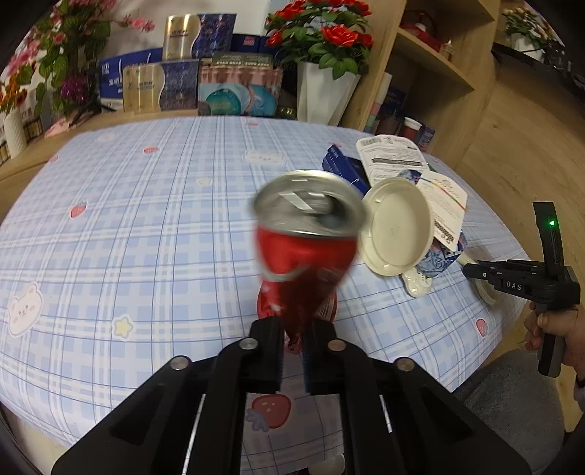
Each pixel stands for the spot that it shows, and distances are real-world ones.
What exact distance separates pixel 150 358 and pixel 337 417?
0.431 ft

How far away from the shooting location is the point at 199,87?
40.7 centimetres

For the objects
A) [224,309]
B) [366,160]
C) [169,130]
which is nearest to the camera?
[224,309]

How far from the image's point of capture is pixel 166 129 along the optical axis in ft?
1.178

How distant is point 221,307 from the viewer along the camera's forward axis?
0.512 ft

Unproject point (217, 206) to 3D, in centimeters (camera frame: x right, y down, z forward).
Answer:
(-7.8, -3.9, 23.0)

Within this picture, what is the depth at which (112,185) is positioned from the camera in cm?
22.0

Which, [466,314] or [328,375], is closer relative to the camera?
[328,375]

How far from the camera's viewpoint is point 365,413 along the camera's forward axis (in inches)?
1.72

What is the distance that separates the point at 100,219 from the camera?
0.591ft

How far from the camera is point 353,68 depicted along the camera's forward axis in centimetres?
37.8

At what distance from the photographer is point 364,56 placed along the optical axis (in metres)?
0.391

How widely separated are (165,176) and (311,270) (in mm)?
257

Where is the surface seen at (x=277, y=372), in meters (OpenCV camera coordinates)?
(-0.004, 0.043, 0.067)

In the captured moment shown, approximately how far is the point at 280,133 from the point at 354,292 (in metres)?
0.360

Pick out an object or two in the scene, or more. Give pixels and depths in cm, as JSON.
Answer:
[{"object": "crushed can", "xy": [307, 249], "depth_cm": 7.9}]

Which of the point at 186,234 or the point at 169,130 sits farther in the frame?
the point at 169,130

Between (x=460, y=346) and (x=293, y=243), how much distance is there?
22.3 cm
